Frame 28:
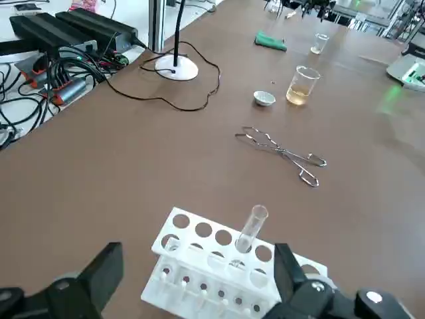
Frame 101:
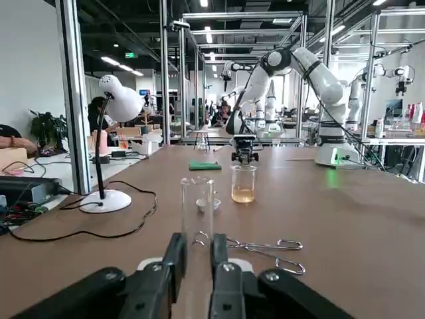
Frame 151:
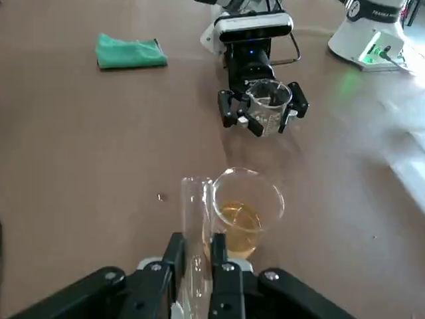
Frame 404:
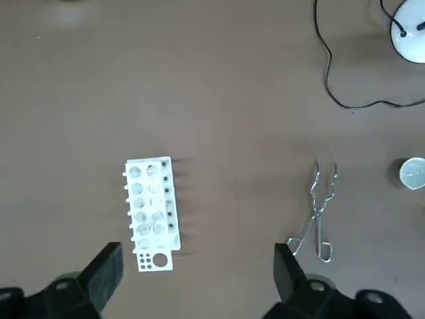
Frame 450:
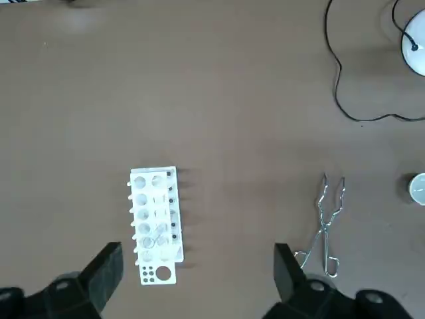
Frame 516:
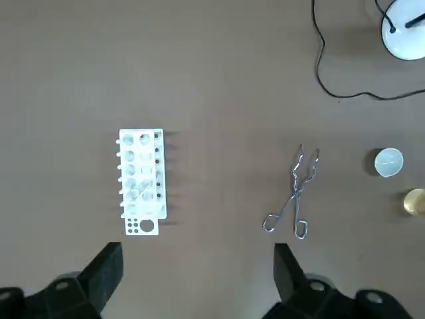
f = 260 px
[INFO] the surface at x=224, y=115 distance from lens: 60.0cm
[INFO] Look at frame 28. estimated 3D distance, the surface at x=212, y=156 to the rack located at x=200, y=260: 30.5cm
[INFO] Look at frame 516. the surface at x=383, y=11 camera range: 54.9cm
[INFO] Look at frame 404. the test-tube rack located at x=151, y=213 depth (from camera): 50.5cm
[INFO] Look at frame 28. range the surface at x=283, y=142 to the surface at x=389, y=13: 255.3cm
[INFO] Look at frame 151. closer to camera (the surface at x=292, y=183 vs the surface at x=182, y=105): the surface at x=292, y=183
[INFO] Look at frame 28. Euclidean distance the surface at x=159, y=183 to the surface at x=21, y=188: 23.7cm
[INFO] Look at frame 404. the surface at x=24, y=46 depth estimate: 57.5cm
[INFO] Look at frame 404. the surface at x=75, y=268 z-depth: 63.3cm
